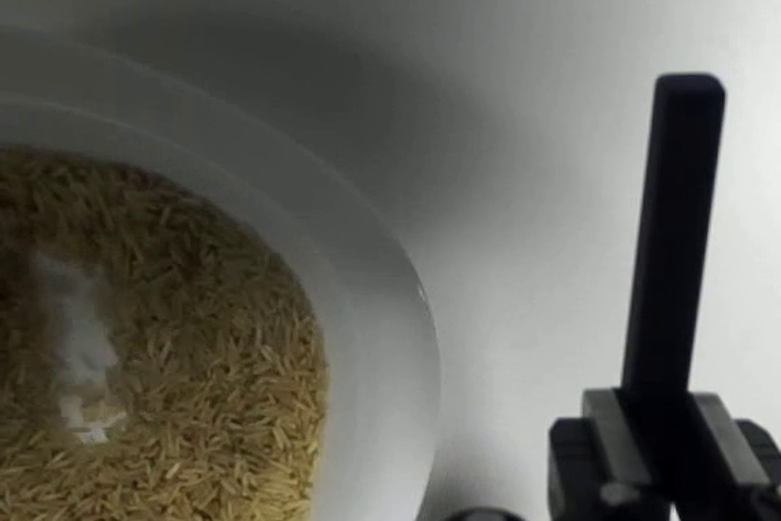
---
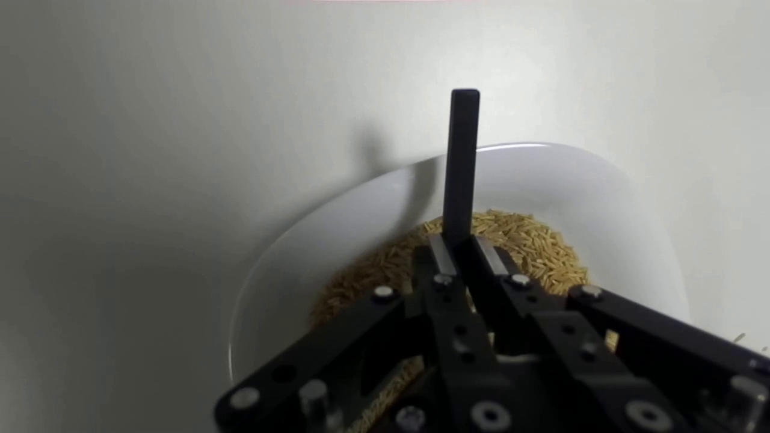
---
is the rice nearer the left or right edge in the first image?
Left
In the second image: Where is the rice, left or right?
Right
